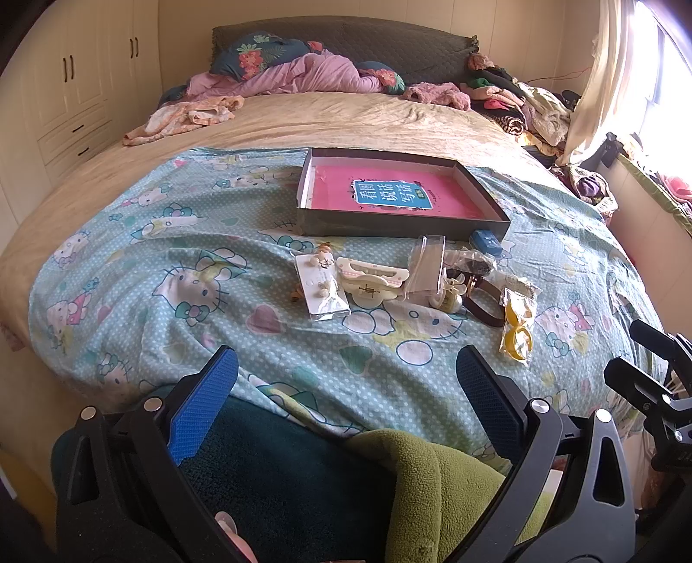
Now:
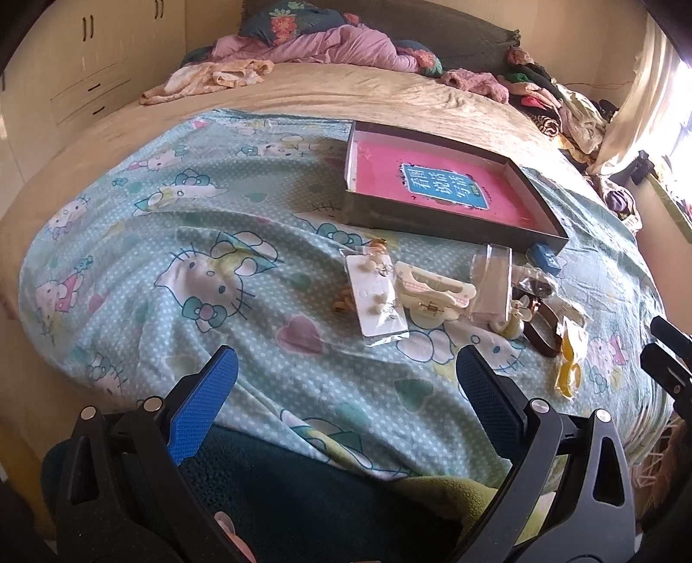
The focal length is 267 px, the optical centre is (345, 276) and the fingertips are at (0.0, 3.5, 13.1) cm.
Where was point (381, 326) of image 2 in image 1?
[324, 306]
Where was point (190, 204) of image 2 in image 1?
[177, 231]
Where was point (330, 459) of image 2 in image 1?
[289, 414]
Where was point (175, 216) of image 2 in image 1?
[166, 241]
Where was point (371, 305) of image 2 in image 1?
[316, 291]
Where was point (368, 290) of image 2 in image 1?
[313, 280]
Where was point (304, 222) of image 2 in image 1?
[267, 236]
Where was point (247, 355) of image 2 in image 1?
[224, 337]
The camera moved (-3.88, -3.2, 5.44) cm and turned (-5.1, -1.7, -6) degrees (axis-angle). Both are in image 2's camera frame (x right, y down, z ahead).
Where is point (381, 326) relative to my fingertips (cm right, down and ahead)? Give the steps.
In image 1: (324, 306)
Lens distortion: small
With the camera's turn undone = (324, 306) rotated by (5.1, 1.7, 6) degrees = (330, 280)
Disparity in x = 330 - 381 = -51 px
Pixels from centre = 330 - 345 = -15 px
Depth = (focal length × move right - pixels from centre × move ahead) / disparity = (267 × (-3.88) - (-15) × 5.44) / (-51) = (-1035.96 - (-81.6)) / (-51) = -954.36 / (-51) = 18.7 cm
Right of the camera = (x - centre x) × depth / focal length = (381 - 345) × 18.7 / 267 = 2.5 cm
Down from the camera = (y - centre y) × depth / focal length = (326 - 276) × 18.7 / 267 = 3.5 cm
From the fingertips = (right, down, depth) - fingertips = (2.5, 3.5, 18.7) - (0.0, 3.5, 13.1) = (2.5, 0.0, 5.6) cm
Would the fingertips close on that exact spot? no
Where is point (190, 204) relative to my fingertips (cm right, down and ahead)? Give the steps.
In image 1: (177, 231)
Lens distortion: too large to triangulate
Depth by eye ≈ 25.4 cm
Right of the camera ≈ -17.3 cm
Down from the camera ≈ -8.0 cm
From the fingertips = (right, down, depth) - fingertips = (-17.3, -8.0, 25.4) - (0.0, 3.5, 13.1) = (-17.3, -11.5, 12.3) cm
Would the fingertips close on that exact spot? no
